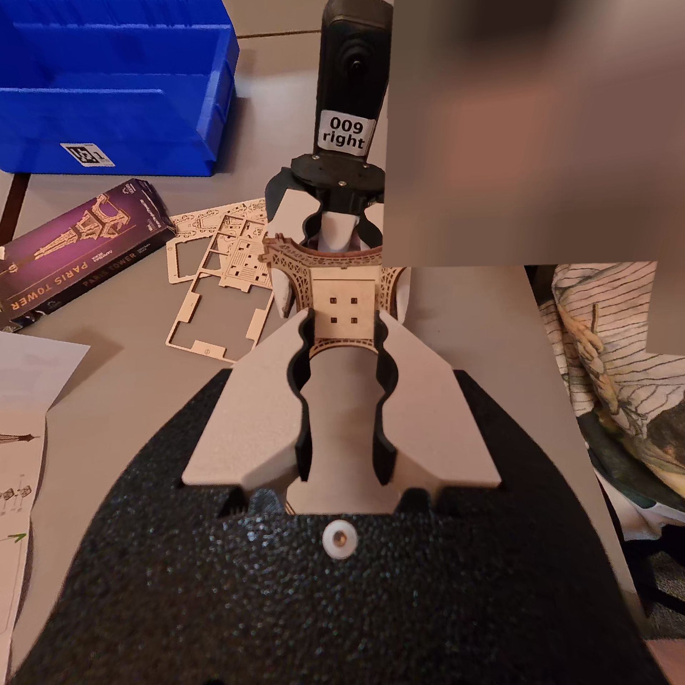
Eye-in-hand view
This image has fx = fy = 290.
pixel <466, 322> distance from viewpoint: 30 cm.
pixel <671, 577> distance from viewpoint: 82 cm.
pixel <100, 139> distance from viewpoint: 31 cm.
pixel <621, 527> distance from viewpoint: 32 cm.
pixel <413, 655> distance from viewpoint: 4 cm.
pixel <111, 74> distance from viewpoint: 42 cm.
